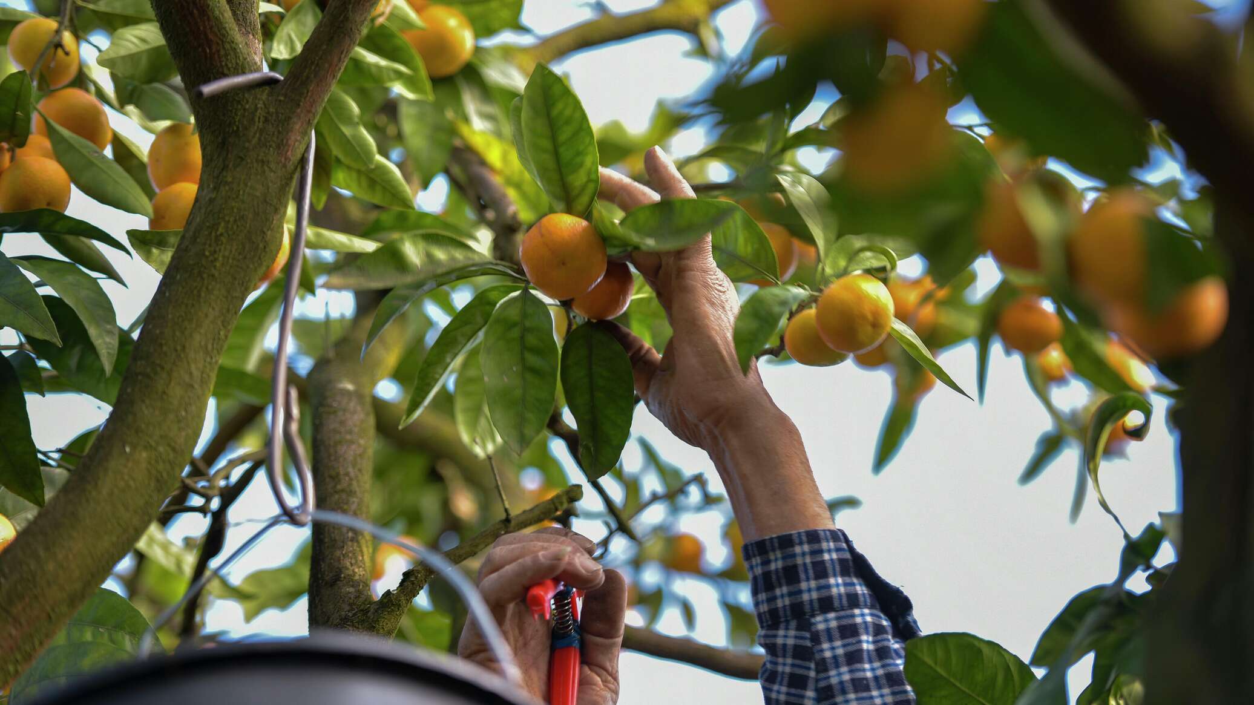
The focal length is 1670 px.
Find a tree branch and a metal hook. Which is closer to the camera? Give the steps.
Tree branch: at (459, 555), depth ≈ 115.3 cm
Metal hook: at (290, 286), depth ≈ 86.2 cm
Comparison: 86.2 < 115.3
Closer to the camera: metal hook
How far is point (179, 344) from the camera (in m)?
0.874
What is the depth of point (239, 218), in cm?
91.3
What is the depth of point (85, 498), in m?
0.825
